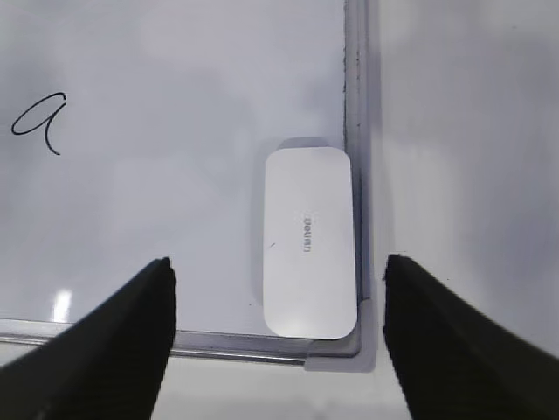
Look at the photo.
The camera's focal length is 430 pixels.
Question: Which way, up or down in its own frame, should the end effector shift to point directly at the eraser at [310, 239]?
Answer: down

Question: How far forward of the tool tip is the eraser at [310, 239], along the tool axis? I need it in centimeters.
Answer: 14.7 centimeters

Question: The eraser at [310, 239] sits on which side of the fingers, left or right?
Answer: right

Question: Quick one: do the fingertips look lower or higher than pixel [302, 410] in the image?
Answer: higher

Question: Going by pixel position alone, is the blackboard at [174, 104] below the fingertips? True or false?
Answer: false

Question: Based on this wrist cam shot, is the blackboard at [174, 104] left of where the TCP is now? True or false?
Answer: true

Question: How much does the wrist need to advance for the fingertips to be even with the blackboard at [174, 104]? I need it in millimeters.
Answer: 266 millimeters

